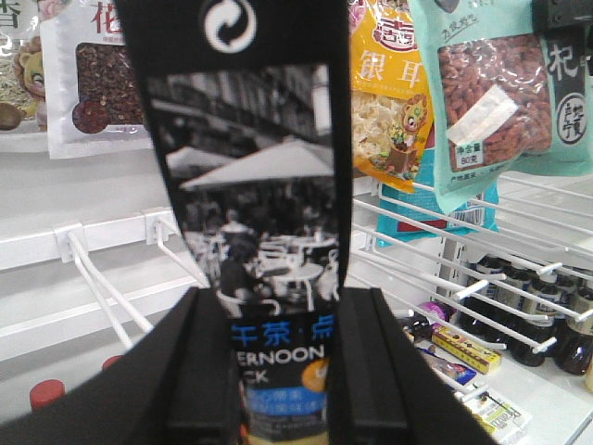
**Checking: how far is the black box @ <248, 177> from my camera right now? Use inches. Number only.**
2.9

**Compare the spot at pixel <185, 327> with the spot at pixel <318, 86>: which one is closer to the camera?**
spot at pixel <318, 86>

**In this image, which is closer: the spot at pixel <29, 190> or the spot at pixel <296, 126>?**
spot at pixel <296, 126>

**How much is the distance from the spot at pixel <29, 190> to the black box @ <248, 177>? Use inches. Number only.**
17.6

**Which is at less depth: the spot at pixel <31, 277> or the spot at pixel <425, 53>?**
spot at pixel <425, 53>

